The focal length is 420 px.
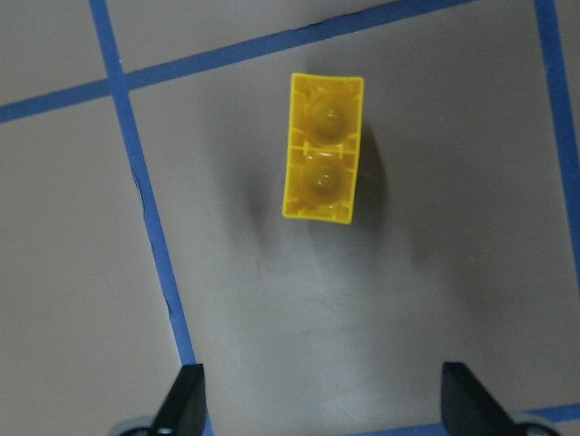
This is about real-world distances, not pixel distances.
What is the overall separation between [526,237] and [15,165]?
0.998ft

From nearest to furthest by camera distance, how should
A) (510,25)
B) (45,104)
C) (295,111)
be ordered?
(295,111), (510,25), (45,104)

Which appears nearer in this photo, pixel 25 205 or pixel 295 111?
pixel 295 111

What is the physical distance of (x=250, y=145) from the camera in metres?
0.24

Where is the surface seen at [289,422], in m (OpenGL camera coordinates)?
(-0.001, -0.128, -0.264)

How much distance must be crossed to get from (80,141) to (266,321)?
15.5cm

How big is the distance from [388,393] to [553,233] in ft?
0.43

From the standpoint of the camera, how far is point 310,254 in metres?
0.25

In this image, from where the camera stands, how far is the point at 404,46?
8.88 inches

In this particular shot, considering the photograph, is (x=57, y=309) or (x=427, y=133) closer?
(x=427, y=133)

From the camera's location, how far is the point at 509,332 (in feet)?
0.79

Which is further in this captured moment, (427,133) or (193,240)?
(193,240)

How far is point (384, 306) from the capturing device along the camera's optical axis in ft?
0.81

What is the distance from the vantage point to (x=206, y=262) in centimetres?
25.6

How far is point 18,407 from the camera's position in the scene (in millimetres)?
286

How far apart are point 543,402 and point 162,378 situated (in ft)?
0.76

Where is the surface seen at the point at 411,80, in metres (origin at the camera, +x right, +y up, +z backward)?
(0.065, 0.074, -0.228)

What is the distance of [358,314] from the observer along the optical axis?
24.9 centimetres

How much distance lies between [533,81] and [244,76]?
0.507 feet

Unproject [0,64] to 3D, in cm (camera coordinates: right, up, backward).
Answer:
(-17.3, 9.2, -25.2)

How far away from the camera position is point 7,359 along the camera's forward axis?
282 mm

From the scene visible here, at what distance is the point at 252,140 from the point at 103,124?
90 millimetres

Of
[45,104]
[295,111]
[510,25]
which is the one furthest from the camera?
[45,104]
